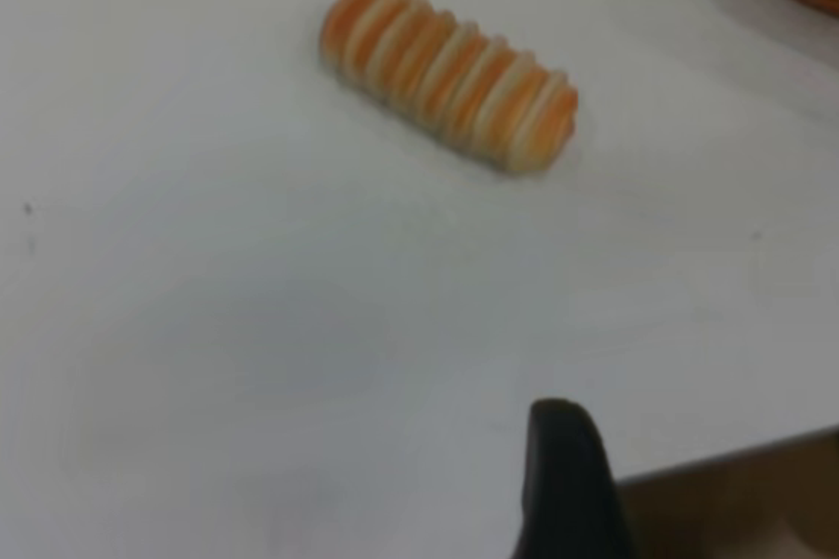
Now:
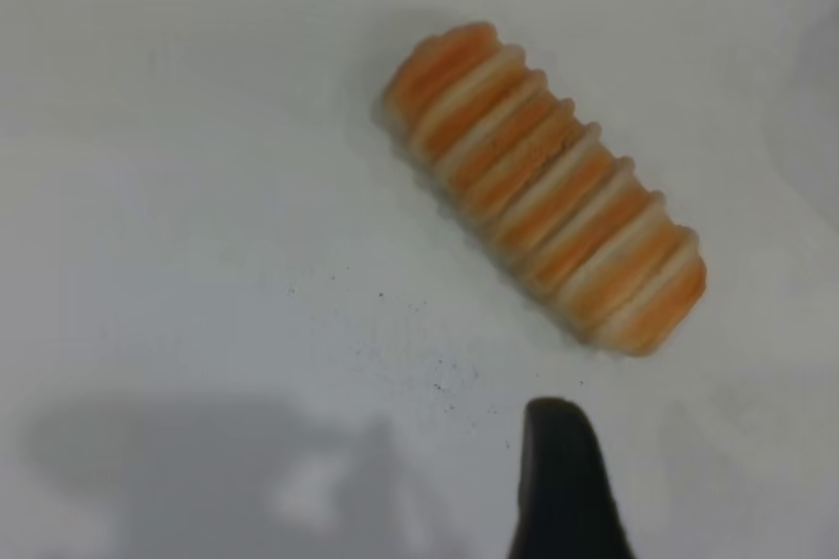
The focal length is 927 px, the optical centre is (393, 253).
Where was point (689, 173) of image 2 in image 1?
[557, 56]
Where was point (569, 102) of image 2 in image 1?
[448, 10]
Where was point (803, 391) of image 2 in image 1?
[684, 171]
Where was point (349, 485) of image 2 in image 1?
[364, 297]
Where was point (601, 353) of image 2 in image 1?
[525, 179]
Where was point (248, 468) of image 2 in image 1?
[289, 302]
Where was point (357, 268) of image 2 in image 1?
[334, 165]
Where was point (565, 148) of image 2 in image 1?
[448, 35]
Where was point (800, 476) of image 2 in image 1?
[699, 224]
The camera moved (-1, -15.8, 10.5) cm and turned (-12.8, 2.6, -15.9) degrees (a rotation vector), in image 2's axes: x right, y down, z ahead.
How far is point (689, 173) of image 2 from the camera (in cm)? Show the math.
In image 1: (557, 56)
Lens distortion: small
Corrected for the turn = (557, 56) rotated by (12.8, -2.6, 15.9) degrees = (605, -118)
Shift in y = -118 − 173 = -291 px
Pixels from centre = -118 − 253 = -371 px
Depth = (focal length × move down − pixels from centre × move ahead) ÷ shift = (927 × (-15.8) − (-371) × 10.5) ÷ (-291) = (-14646.6 − (-3895.5)) ÷ (-291) = -10751.1 ÷ (-291) = 36.9 cm
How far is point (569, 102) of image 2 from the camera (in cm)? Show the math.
In image 1: (448, 10)
Lens distortion: small
Corrected for the turn = (448, 10) rotated by (12.8, -2.6, 15.9) degrees = (509, -204)
Shift in y = -204 − 102 = -306 px
Pixels from centre = -204 − 253 = -457 px
Depth = (focal length × move down − pixels from centre × move ahead) ÷ shift = (927 × (-15.8) − (-457) × 10.5) ÷ (-306) = (-14646.6 − (-4798.5)) ÷ (-306) = -9848.1 ÷ (-306) = 32.2 cm
